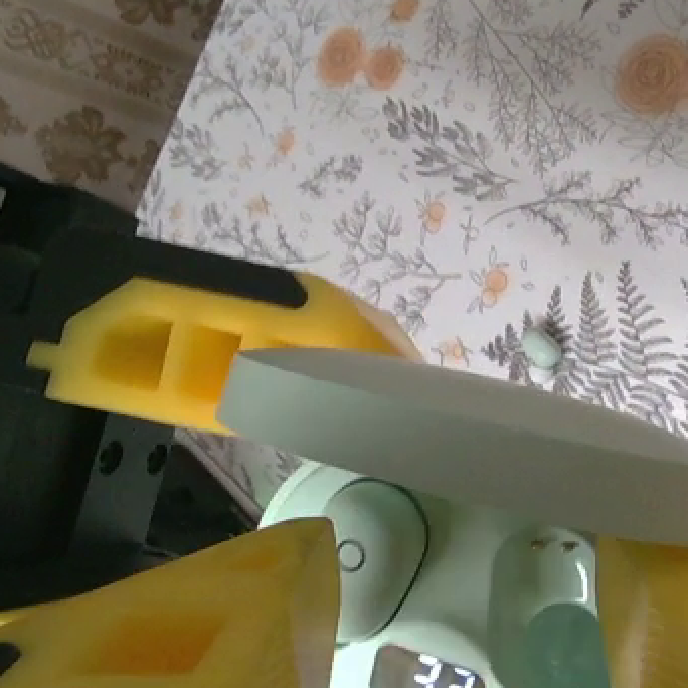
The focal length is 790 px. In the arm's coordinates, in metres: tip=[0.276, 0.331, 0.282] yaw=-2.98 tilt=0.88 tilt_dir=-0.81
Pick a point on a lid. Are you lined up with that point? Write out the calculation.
Lid: at (447, 433)
Going straight down, the gripper lands at: (512, 541)
Error right in the image ≈ 0.009 m (as if seen from straight overhead; perspective puts the point's pixel left of the landing spot)
Error up in the image ≈ 0.014 m
Image right, in the arm's axes = (cos(yaw), sin(yaw)) = (cos(-2.98), sin(-2.98)) = (-0.987, -0.161)
Image up, in the arm's axes = (-sin(yaw), cos(yaw)) = (0.161, -0.987)
Move = error right × image right + error up × image up = 0.009 × (-0.987, -0.161) + 0.014 × (0.161, -0.987) = (-0.007, -0.015) m
New position = tip + move = (0.276, 0.331) + (-0.007, -0.015) = (0.269, 0.316) m
Length of the move = √((-0.007)² + (-0.015)²) = 0.017 m
Lined up (within 0.02 m)? 0.017 < 0.02, so yes
